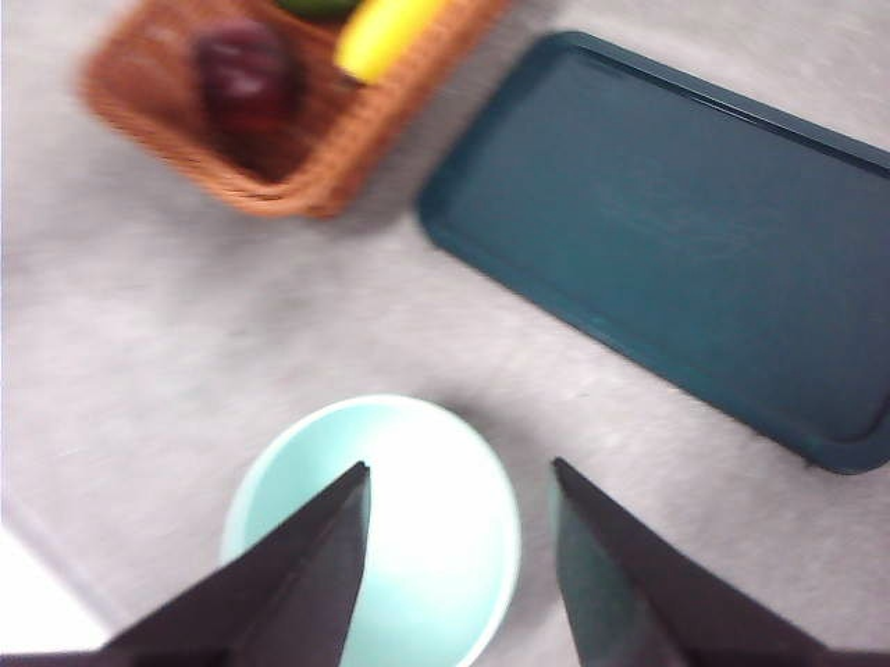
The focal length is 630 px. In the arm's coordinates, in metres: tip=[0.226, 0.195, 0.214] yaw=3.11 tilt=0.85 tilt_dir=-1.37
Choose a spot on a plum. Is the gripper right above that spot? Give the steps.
Plum: pixel (248, 77)
Spot straight below the gripper: (555, 569)
Error right in the image ≈ -0.147 m
Error up in the image ≈ 0.251 m
Image right, in the arm's axes = (cos(yaw), sin(yaw)) = (cos(3.11), sin(3.11)) = (-1.000, 0.032)
Image up, in the arm's axes = (-sin(yaw), cos(yaw)) = (-0.032, -1.000)
Move = error right · image right + error up · image up = -0.147 · (-1.000, 0.032) + 0.251 · (-0.032, -1.000) = (0.139, -0.256) m
Goal = tip + move = (0.226, 0.195) + (0.139, -0.256) = (0.365, -0.061) m
Distance to move = √(0.139² + (-0.256)²) = 0.291 m
Lined up (within 0.02 m)? 0.291 ≥ 0.02, so no
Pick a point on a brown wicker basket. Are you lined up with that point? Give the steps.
Brown wicker basket: pixel (153, 131)
Spot straight below the gripper: (555, 569)
Error right in the image ≈ -0.198 m
Error up in the image ≈ 0.220 m
Image right, in the arm's axes = (cos(yaw), sin(yaw)) = (cos(3.11), sin(3.11)) = (-1.000, 0.032)
Image up, in the arm's axes = (-sin(yaw), cos(yaw)) = (-0.032, -1.000)
Move = error right · image right + error up · image up = -0.198 · (-1.000, 0.032) + 0.220 · (-0.032, -1.000) = (0.191, -0.226) m
Goal = tip + move = (0.226, 0.195) + (0.191, -0.226) = (0.417, -0.031) m
Distance to move = √(0.191² + (-0.226)²) = 0.296 m
Lined up (within 0.02 m)? 0.296 ≥ 0.02, so no
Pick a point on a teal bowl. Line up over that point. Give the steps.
Teal bowl: pixel (419, 514)
Spot straight below the gripper: (555, 569)
Error right in the image ≈ -0.064 m
Error up in the image ≈ 0.025 m
Image right, in the arm's axes = (cos(yaw), sin(yaw)) = (cos(3.11), sin(3.11)) = (-1.000, 0.032)
Image up, in the arm's axes = (-sin(yaw), cos(yaw)) = (-0.032, -1.000)
Move = error right · image right + error up · image up = -0.064 · (-1.000, 0.032) + 0.025 · (-0.032, -1.000) = (0.063, -0.027) m
Goal = tip + move = (0.226, 0.195) + (0.063, -0.027) = (0.289, 0.168) m
Distance to move = √(0.063² + (-0.027)²) = 0.069 m
Lined up to begin with (within 0.02 m)? 0.069 ≥ 0.02, so no
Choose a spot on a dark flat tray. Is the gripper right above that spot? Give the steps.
Dark flat tray: pixel (666, 238)
Spot straight below the gripper: (555, 569)
Error right in the image ≈ 0.068 m
Error up in the image ≈ 0.162 m
Image right, in the arm's axes = (cos(yaw), sin(yaw)) = (cos(3.11), sin(3.11)) = (-1.000, 0.032)
Image up, in the arm's axes = (-sin(yaw), cos(yaw)) = (-0.032, -1.000)
Move = error right · image right + error up · image up = 0.068 · (-1.000, 0.032) + 0.162 · (-0.032, -1.000) = (-0.073, -0.160) m
Goal = tip + move = (0.226, 0.195) + (-0.073, -0.160) = (0.153, 0.035) m
Distance to move = √((-0.073)² + (-0.160)²) = 0.176 m
Lined up (within 0.02 m)? 0.176 ≥ 0.02, so no
